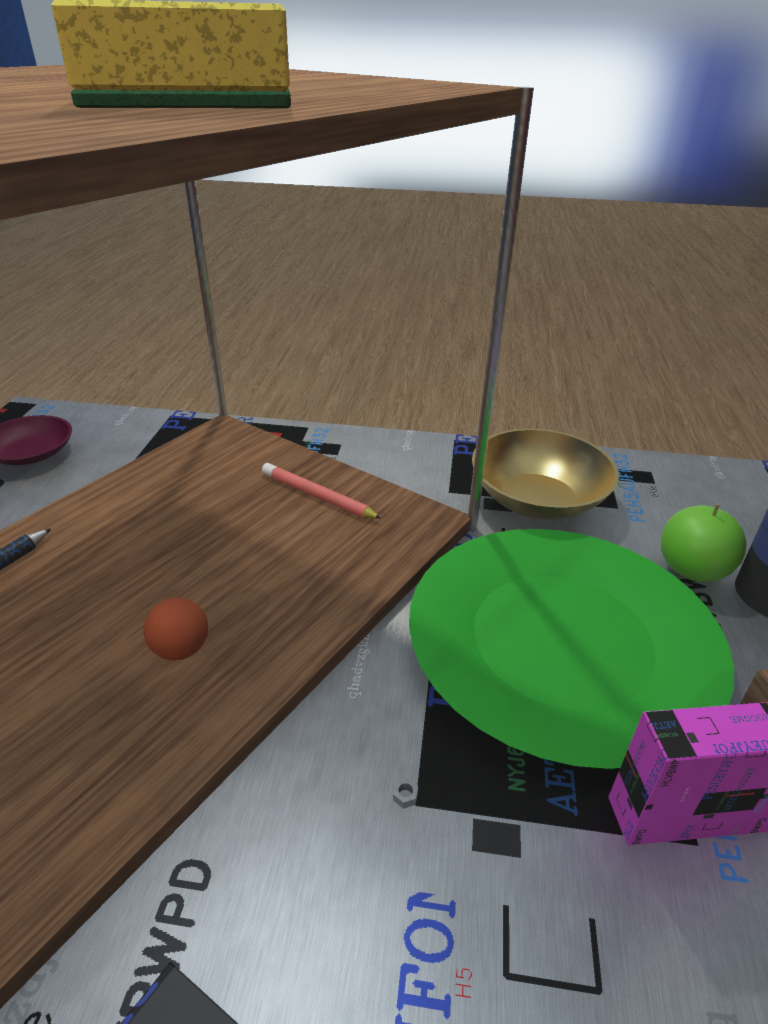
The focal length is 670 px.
Query: Is the spot at pixel x=601, y=679 in excess of 80 centimeters from the lens? Write 1 for yes and 0 for no.
Result: 0
Query: Determine whether the bowl near x=547, y=473 or the plate near x=564, y=642 is closer to the camera.
Result: The plate.
Query: Estimate the distance between the camera and the pen near x=319, y=491. Round it.
Result: 57 centimeters.
Query: Say the depth of the spot at pixel x=58, y=176. Round it.
Result: 19 centimeters.
Query: distance between the plate near x=564, y=642 and the pen near x=319, y=491? Round it.
Result: 24 centimeters.
Query: Is the sponge near x=174, y=53 less than 20 centimeters out from the lens? Write 1 for yes and 0 for no.
Result: 0
